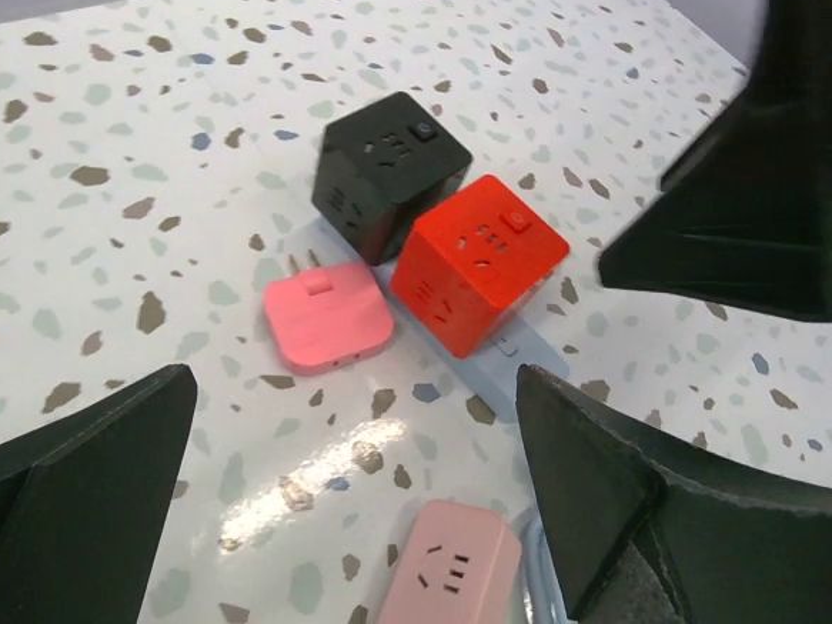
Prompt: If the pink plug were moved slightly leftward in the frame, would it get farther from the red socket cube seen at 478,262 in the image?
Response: yes

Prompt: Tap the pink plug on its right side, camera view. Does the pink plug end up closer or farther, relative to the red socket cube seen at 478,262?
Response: farther

